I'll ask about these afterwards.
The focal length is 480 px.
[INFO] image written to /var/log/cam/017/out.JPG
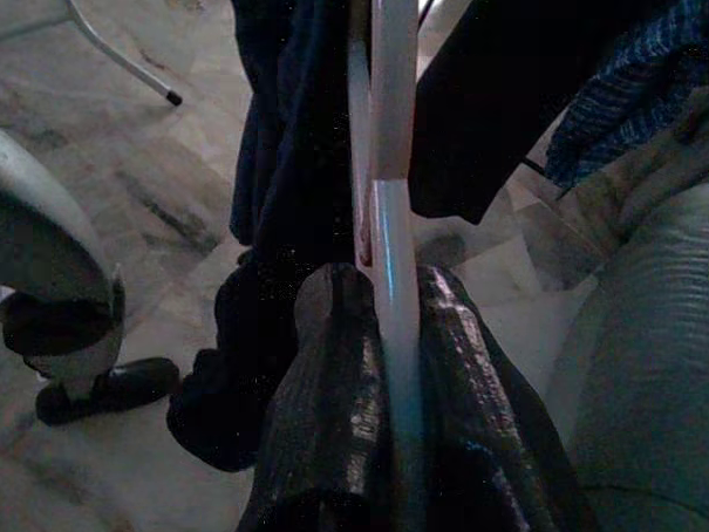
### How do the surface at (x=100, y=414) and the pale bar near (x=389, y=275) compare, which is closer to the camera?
The pale bar near (x=389, y=275).

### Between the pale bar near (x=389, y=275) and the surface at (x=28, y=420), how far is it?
78.1 cm.

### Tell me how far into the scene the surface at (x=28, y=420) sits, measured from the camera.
66.1 cm.

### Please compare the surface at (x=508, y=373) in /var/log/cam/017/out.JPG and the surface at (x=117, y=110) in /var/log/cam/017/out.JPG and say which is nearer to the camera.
The surface at (x=508, y=373) in /var/log/cam/017/out.JPG.

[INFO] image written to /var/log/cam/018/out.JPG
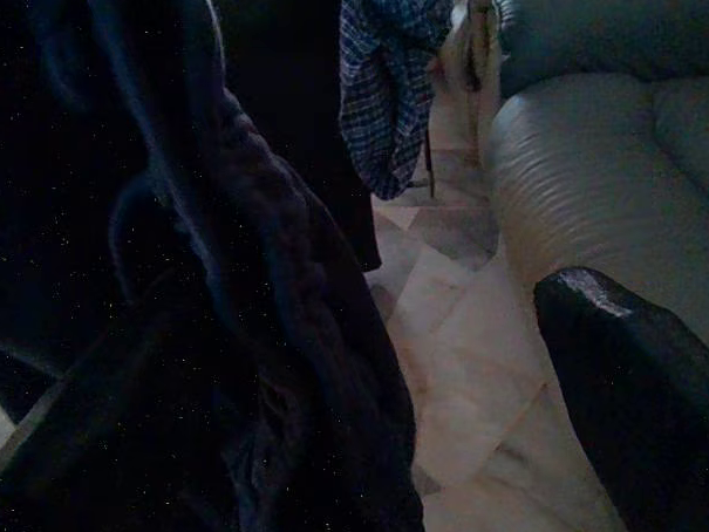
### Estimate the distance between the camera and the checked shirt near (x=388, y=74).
64.1 cm.

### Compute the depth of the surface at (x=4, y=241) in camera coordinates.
9.2 cm.

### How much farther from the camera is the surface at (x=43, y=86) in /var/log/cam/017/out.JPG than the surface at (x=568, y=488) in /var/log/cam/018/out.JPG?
19.1 cm.

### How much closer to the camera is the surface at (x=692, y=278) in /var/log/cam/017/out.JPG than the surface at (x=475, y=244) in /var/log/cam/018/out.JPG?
54.9 cm.

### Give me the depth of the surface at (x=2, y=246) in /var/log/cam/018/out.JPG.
9.2 cm.

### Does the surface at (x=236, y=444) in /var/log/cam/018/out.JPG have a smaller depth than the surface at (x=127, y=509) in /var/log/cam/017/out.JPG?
Yes.

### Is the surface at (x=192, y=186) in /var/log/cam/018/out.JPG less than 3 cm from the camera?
No.

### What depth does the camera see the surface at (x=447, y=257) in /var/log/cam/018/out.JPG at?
110.2 cm.

